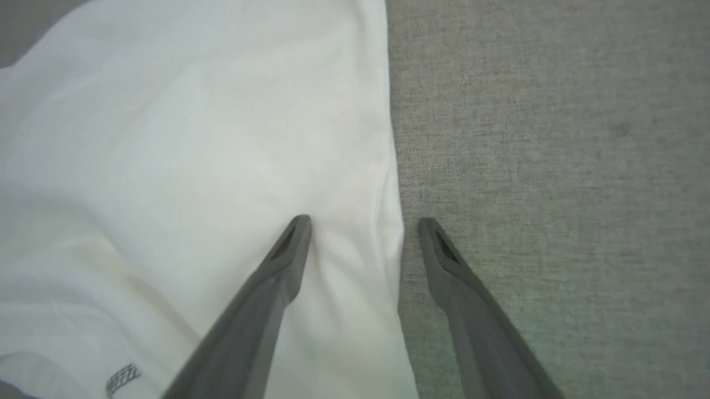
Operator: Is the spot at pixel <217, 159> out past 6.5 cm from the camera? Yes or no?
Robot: Yes.
